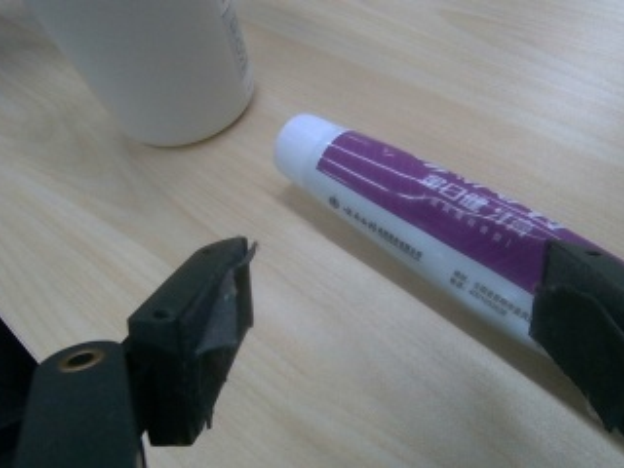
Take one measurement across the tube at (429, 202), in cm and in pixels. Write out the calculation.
Physical size ≈ 3.3 cm
Opposite edges: (397, 256), (449, 171)
Size in the image = sqrt((449 - 397)^2 + (256 - 171)^2) = 100 px
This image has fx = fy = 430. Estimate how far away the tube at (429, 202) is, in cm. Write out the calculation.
Distance = focal length * physical size / size in the image = 430 * 3.3 / 100 = 14.2 cm
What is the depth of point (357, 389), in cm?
13.4
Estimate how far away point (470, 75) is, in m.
0.21
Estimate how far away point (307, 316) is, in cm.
14.8
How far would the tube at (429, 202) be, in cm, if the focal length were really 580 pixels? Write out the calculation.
Distance = focal length * physical size / size in the image = 580 * 3.3 / 100 = 19.1 cm
